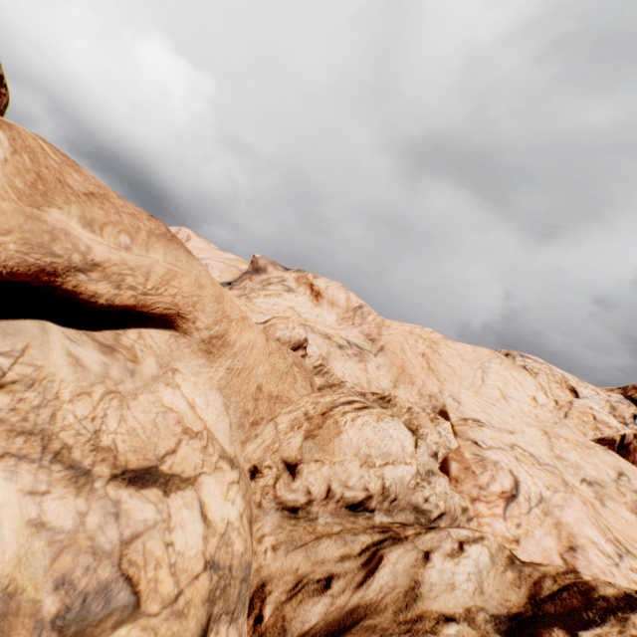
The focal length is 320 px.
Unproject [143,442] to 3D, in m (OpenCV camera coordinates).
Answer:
(-3.79, 2.69, 6.92)

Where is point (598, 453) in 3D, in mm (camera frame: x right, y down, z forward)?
(14996, 7218, 17047)

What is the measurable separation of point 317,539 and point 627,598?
19.2ft

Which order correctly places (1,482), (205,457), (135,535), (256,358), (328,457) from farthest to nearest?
(256,358) > (328,457) > (205,457) > (135,535) > (1,482)

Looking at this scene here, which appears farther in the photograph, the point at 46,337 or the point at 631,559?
the point at 631,559

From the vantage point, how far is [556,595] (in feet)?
19.3

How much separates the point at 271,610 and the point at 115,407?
5.55 m

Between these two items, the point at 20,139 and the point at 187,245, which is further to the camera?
the point at 187,245

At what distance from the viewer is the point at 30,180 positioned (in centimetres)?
680

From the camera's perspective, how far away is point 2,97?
54.8 metres

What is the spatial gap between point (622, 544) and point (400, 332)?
17.7m

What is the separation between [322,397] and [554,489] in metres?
11.9

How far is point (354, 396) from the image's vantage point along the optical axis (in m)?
11.9

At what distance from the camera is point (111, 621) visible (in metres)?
4.80

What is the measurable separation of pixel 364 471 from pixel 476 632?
4054 millimetres

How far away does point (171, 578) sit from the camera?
17.9 ft

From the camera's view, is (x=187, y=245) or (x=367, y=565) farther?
(x=187, y=245)

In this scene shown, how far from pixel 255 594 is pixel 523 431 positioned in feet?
55.9

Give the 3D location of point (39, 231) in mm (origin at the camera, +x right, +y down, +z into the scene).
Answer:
(-5540, -1728, 6320)

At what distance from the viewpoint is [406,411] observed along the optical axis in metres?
12.6

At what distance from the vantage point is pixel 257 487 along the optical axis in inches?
359

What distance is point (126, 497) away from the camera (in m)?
5.56

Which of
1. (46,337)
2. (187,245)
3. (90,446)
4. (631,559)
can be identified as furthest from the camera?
(187,245)
